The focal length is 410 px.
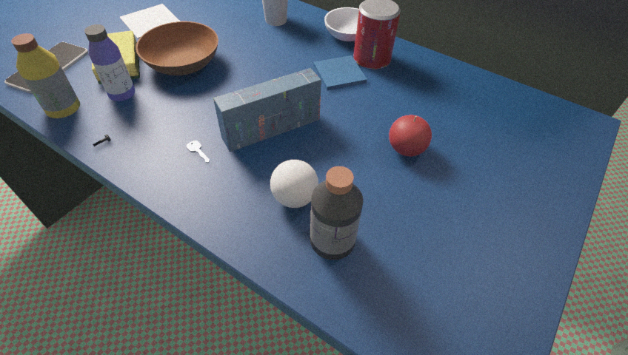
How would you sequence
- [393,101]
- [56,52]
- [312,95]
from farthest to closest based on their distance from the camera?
1. [56,52]
2. [393,101]
3. [312,95]

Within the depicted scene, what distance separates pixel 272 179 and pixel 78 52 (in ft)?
1.731

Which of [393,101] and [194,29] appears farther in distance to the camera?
[194,29]

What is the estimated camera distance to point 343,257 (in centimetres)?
53.4

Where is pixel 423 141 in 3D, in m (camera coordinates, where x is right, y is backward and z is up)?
(0.164, -0.613, 0.054)

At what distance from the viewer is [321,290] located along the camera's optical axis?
1.661ft

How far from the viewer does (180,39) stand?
0.814 metres

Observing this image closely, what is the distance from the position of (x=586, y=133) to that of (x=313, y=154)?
465mm

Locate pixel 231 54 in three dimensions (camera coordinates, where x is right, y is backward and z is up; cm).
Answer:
(-16.4, -81.6, 24.5)

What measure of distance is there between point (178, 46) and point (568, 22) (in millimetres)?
765

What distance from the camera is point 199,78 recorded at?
76.6cm

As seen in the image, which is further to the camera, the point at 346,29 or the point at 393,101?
the point at 346,29

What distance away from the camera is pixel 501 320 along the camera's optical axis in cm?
48.7

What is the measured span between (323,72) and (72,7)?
605mm

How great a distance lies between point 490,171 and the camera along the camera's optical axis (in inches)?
25.01

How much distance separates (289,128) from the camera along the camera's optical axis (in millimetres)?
678

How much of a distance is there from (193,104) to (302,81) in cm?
21.3

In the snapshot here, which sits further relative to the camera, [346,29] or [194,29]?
[346,29]

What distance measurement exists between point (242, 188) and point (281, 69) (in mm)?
295

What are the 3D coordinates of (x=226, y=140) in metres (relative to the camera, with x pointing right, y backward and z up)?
(-0.136, -0.635, 0.058)

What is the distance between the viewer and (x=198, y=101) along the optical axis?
723 millimetres

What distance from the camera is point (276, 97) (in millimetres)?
615

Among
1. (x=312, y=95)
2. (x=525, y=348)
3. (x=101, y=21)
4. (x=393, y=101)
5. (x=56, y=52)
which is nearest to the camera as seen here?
(x=525, y=348)
